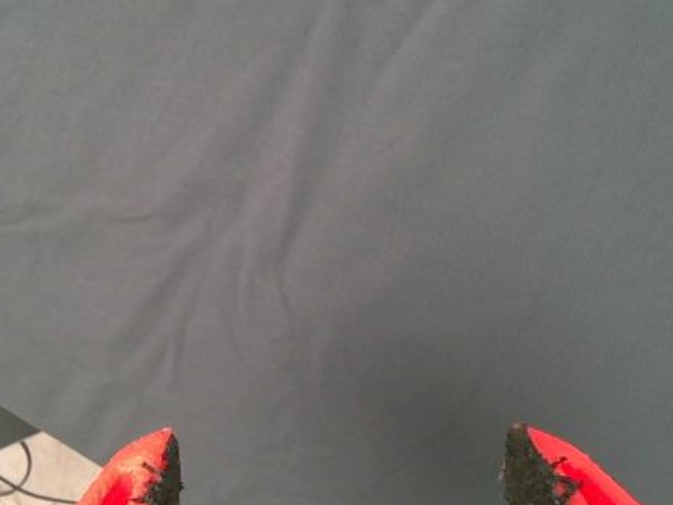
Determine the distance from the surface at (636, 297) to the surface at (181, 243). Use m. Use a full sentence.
In the real scene, the surface at (636, 297) and the surface at (181, 243) are separated by 0.236 metres, point to point.

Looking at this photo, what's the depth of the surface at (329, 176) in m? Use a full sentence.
The surface at (329, 176) appears at a camera distance of 0.309 metres.

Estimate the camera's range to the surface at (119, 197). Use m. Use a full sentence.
The distance between the camera and the surface at (119, 197) comes out to 0.302 metres.

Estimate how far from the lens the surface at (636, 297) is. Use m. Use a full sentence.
Measured from the camera, the surface at (636, 297) is 0.337 metres away.

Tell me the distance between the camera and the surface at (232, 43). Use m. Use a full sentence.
From where the picture was taken, the surface at (232, 43) is about 0.291 metres away.

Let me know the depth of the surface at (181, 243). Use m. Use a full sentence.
The surface at (181, 243) sits 0.310 metres from the camera.

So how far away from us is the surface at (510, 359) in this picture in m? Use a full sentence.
The distance between the lens and the surface at (510, 359) is 0.339 metres.

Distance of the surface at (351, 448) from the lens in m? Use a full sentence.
The photo places the surface at (351, 448) at a depth of 0.343 metres.

